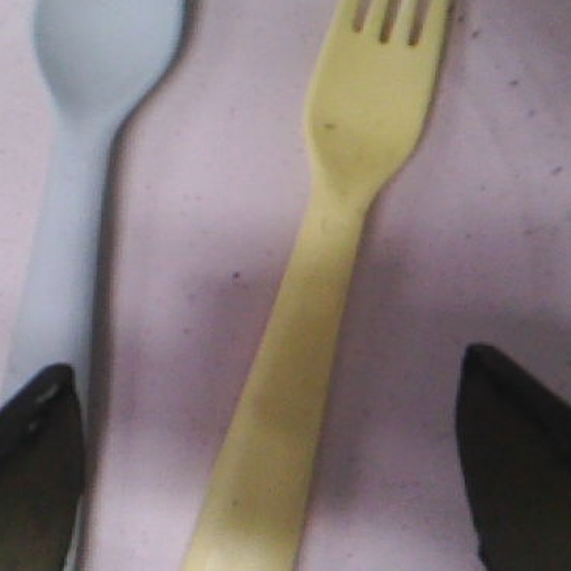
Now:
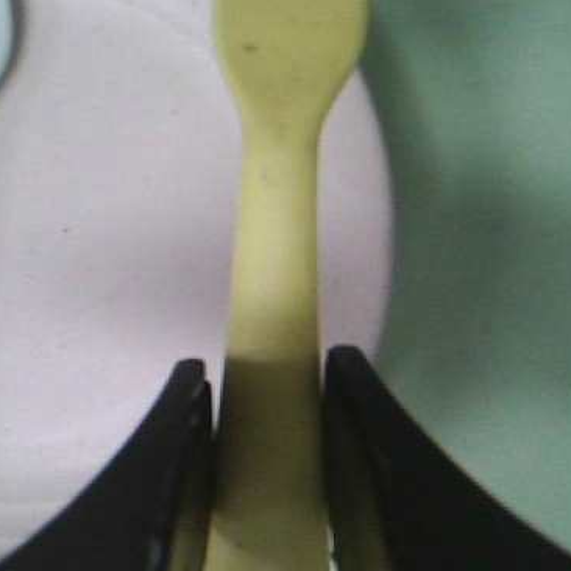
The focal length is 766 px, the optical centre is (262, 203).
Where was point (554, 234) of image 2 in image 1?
out of view
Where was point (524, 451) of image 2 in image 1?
out of view
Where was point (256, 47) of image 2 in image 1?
moved
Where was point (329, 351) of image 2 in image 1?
on the gripper
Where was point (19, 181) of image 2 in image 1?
[176, 205]
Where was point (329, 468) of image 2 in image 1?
on the gripper
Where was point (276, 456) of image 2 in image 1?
moved
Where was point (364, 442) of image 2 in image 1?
on the gripper
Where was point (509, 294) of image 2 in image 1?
out of view
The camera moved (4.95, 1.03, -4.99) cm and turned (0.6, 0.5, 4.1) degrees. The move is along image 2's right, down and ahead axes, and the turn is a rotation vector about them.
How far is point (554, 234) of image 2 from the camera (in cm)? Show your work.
Same point in image 1: out of view, so can't triangulate
Estimated depth ~ 21.6 cm
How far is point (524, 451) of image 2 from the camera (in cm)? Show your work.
Same point in image 1: out of view, so can't triangulate
Estimated depth ~ 21.2 cm
